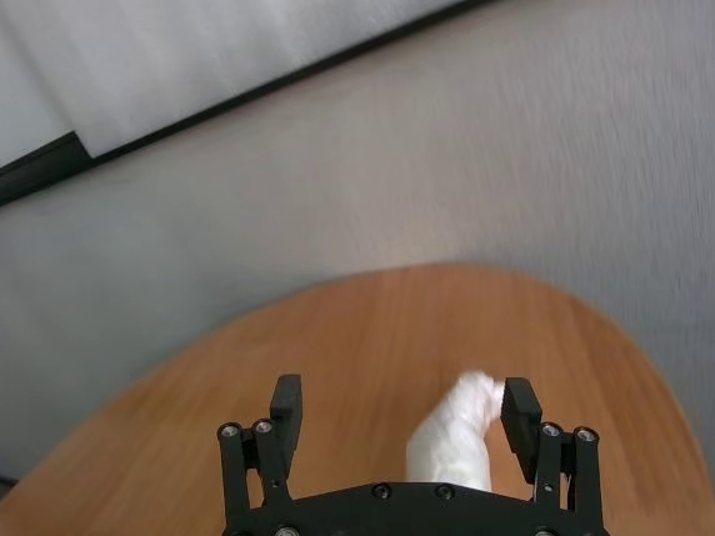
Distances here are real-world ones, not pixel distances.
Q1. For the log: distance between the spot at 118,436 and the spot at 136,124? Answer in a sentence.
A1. Between the spot at 118,436 and the spot at 136,124, the distance is 14.6 in.

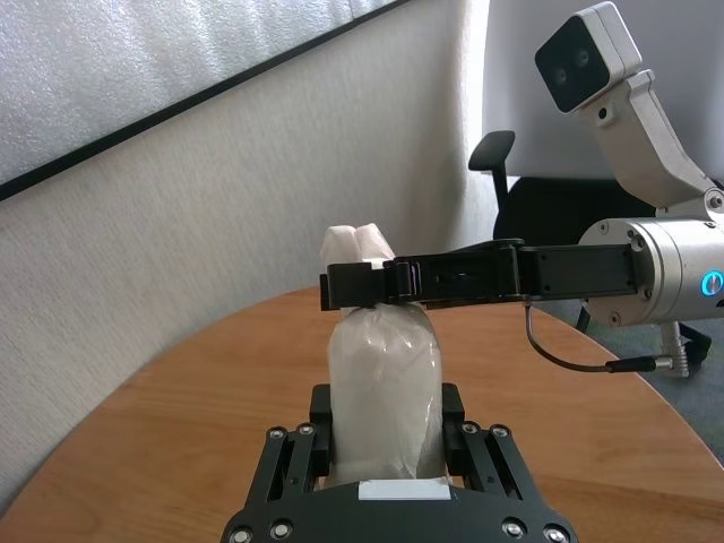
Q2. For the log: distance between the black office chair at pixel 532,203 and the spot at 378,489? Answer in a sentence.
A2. Between the black office chair at pixel 532,203 and the spot at 378,489, the distance is 49.1 in.

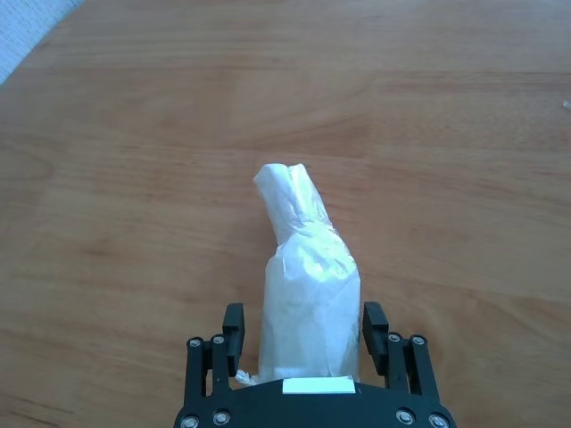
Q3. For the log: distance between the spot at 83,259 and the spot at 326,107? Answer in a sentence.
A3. Between the spot at 83,259 and the spot at 326,107, the distance is 7.9 in.

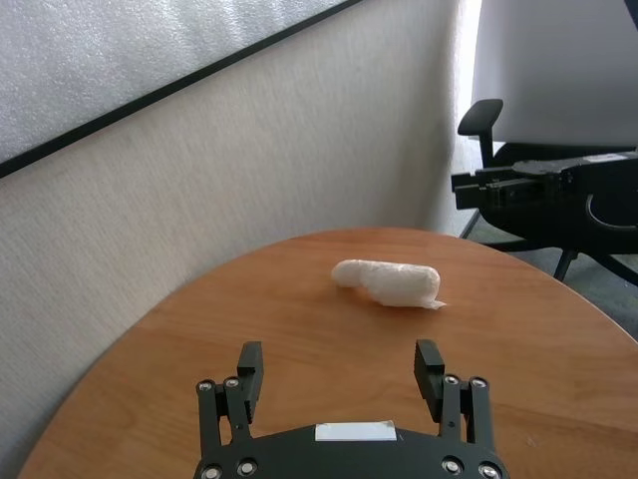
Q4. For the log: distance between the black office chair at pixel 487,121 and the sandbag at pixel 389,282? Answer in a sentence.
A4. Between the black office chair at pixel 487,121 and the sandbag at pixel 389,282, the distance is 34.9 in.

